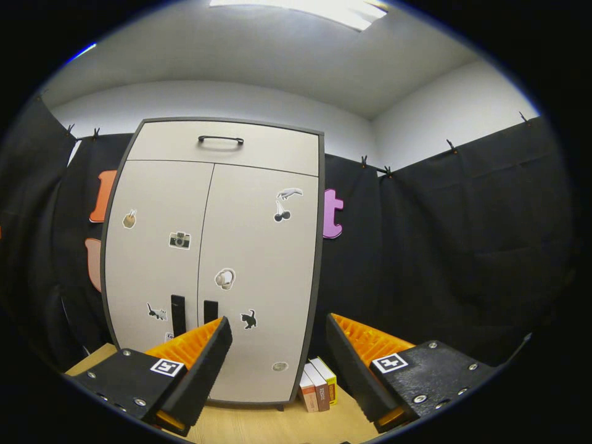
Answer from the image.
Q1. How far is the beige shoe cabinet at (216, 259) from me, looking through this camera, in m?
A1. Around 0.370 m

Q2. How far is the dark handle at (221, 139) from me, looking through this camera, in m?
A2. Around 0.418 m

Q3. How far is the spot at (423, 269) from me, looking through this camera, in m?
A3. Around 0.844 m

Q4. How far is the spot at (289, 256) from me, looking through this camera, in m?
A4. Around 0.418 m

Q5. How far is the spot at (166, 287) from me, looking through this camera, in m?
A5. Around 0.322 m

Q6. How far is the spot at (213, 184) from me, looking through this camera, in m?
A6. Around 0.394 m

